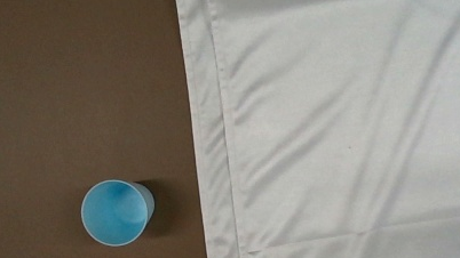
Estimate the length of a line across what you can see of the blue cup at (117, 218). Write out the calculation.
Real size: about 8.7 cm
Opposite edges: (117, 180), (117, 246)
Size in pixels = 246 - 180 = 66 px
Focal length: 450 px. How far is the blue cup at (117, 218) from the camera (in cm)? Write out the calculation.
Distance = focal length * real size / size in pixels = 450 * 8.7 / 66 = 59.3 cm
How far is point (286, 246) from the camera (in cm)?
59.1
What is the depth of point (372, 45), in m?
0.569
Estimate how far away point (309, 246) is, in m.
0.592
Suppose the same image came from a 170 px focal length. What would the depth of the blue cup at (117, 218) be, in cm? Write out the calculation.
Distance = focal length * real size / size in pixels = 170 * 8.7 / 66 = 22.4 cm
